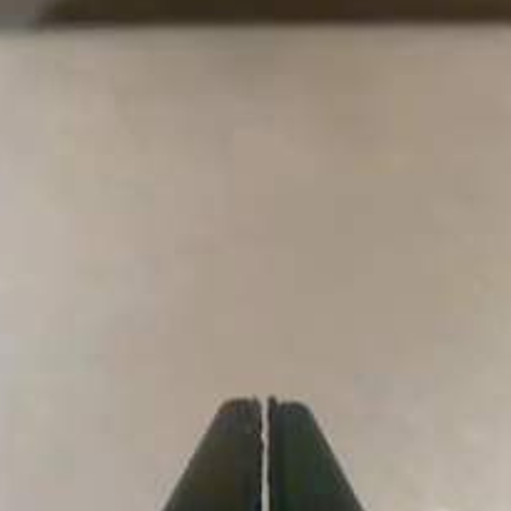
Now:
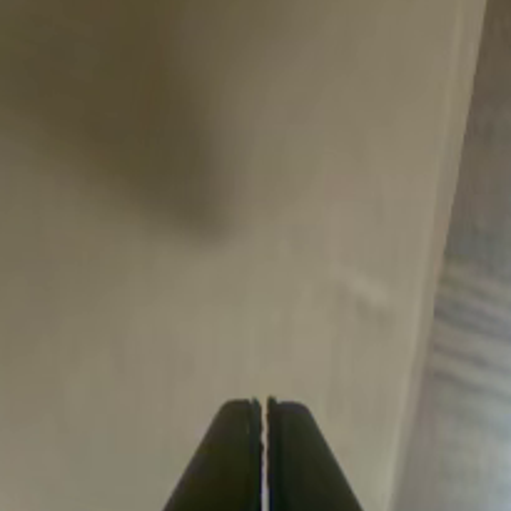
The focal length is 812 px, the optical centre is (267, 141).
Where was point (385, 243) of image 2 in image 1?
out of view
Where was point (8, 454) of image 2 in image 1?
out of view
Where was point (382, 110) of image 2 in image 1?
out of view
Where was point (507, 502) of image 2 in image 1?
out of view
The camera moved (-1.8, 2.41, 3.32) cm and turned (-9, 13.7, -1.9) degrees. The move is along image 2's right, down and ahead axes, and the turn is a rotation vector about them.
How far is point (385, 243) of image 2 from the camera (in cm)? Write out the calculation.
Same point in image 1: out of view, so can't triangulate
Estimated depth ≈ 23.3 cm
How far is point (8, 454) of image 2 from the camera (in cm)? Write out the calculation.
Same point in image 1: out of view, so can't triangulate
Estimated depth ≈ 27.7 cm
